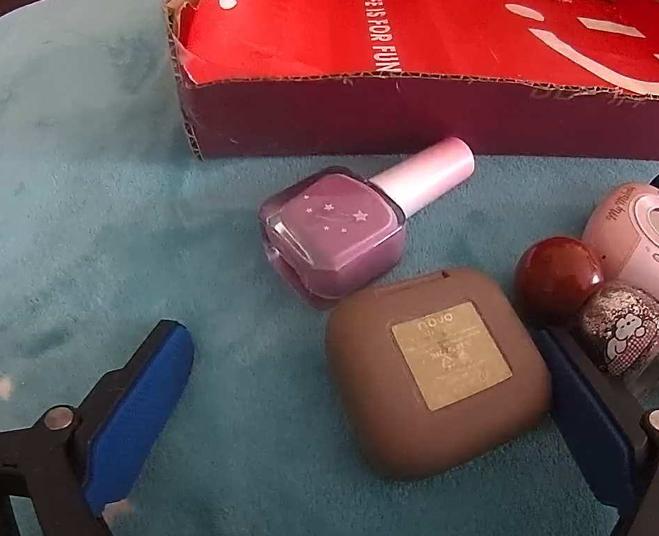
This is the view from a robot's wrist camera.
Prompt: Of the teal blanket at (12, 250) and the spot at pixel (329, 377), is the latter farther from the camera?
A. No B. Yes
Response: A

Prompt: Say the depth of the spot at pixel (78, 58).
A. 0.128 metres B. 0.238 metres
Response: B

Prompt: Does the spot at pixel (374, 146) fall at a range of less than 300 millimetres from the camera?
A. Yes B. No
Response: A

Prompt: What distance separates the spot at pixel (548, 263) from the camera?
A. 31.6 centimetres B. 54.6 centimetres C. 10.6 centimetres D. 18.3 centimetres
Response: C

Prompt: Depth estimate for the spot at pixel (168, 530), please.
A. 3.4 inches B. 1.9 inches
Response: A

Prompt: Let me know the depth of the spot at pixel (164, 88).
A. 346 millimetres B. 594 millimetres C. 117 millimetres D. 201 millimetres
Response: D

